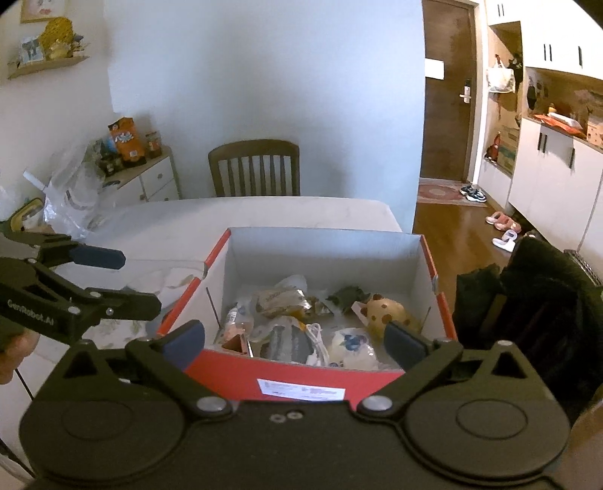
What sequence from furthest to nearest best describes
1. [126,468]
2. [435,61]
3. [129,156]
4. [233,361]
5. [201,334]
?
1. [435,61]
2. [129,156]
3. [233,361]
4. [201,334]
5. [126,468]

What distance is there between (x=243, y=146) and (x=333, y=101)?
462 millimetres

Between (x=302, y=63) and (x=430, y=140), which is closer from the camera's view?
(x=302, y=63)

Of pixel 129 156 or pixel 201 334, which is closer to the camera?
pixel 201 334

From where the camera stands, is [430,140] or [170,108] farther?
[430,140]

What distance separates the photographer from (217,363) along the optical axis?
23.6 centimetres

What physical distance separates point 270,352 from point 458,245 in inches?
74.48

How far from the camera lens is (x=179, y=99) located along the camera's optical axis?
1.131 meters

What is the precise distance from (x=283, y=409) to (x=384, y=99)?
1317 millimetres

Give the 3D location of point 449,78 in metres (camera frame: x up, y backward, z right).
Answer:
(1.745, -2.011, 1.498)

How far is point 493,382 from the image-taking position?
0.179 ft

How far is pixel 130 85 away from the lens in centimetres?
107.3

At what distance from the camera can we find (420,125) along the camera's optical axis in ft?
3.651

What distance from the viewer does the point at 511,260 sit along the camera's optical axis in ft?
1.734

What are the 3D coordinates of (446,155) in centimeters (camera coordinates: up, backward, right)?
(106.2, -247.9, 156.8)

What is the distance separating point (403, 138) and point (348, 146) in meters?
0.270

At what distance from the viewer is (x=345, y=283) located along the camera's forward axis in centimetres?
41.1

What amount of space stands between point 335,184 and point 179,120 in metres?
0.850

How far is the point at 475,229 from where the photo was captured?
190.2 cm

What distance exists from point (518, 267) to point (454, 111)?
8.203 feet

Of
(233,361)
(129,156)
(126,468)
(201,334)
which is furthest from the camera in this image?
(129,156)

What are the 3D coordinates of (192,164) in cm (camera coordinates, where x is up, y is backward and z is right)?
(48.3, -133.4, -53.6)

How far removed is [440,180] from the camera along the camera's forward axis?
8.637 ft
